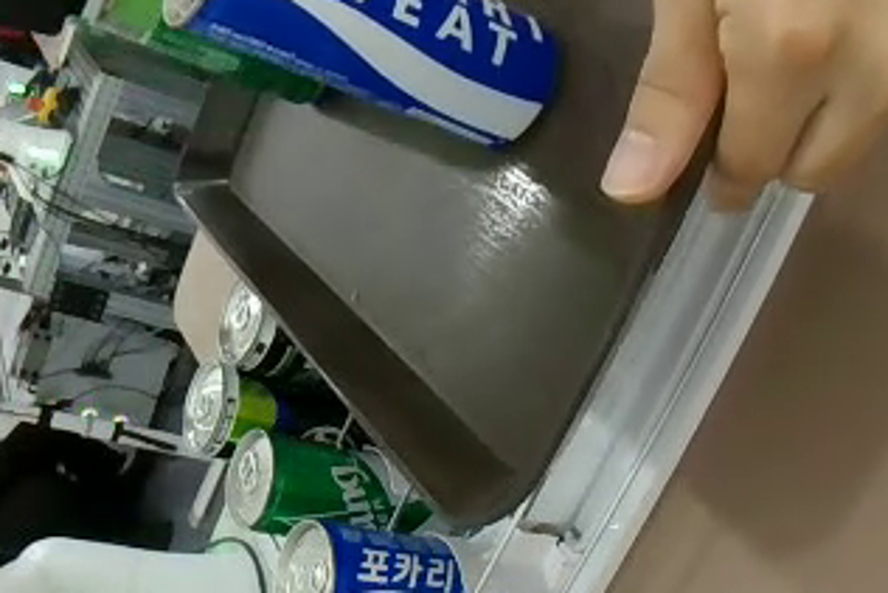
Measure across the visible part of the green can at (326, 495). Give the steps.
Real size ≈ 10.6 cm
Edge pixels: (227, 474), (425, 517)
Apparent size = √((425 − 227)² + (517 − 474)²) = 203 px
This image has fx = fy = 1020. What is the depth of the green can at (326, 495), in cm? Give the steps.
Distance = focal length × real size / apparent size = 1020 × 10.6 / 203 = 53.3 cm
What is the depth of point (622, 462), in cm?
47.2
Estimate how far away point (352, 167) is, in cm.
47.3
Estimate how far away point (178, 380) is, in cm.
347.6
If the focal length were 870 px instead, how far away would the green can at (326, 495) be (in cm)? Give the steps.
Distance = focal length × real size / apparent size = 870 × 10.6 / 203 = 45.4 cm
